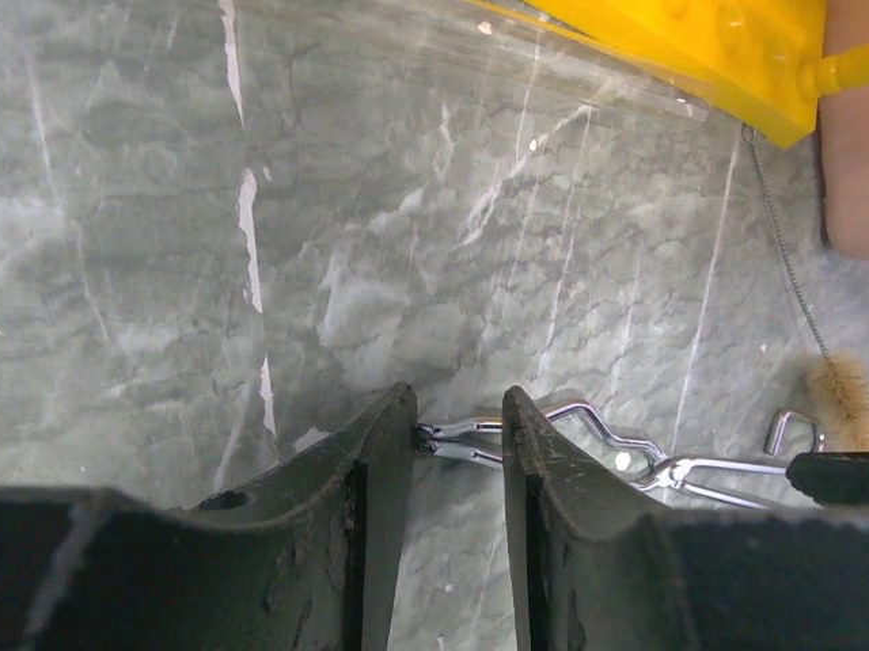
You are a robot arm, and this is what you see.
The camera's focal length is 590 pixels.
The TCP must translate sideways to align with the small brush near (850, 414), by 17.6cm right.
